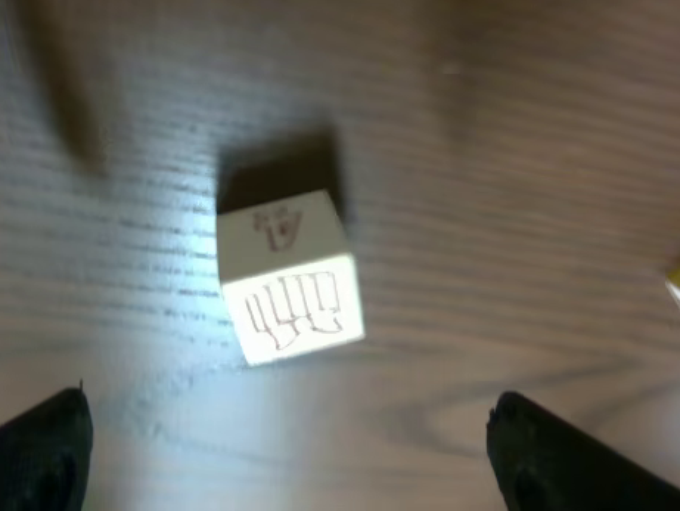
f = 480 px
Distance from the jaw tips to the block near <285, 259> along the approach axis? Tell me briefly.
Approximately 1.1 inches.

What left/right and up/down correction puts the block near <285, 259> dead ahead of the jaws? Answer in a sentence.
0.0 inches to the left and 0.8 inches up should do it.

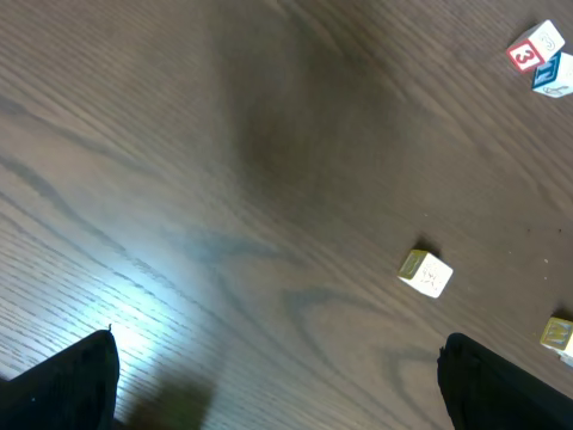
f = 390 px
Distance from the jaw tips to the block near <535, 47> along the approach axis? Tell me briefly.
Approximately 12.8 inches.

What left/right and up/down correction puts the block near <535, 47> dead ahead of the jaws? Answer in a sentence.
9.5 inches to the right and 2.2 inches up should do it.

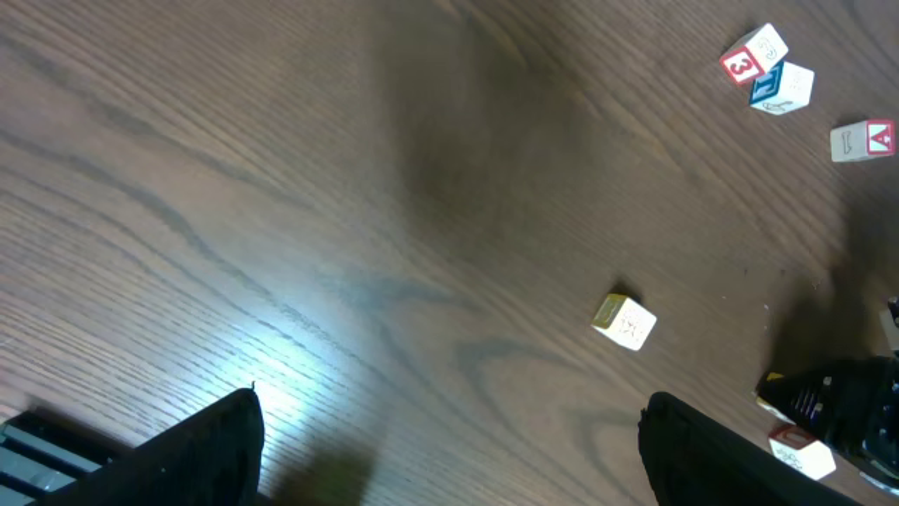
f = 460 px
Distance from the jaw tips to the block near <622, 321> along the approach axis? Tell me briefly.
Approximately 8.4 inches.

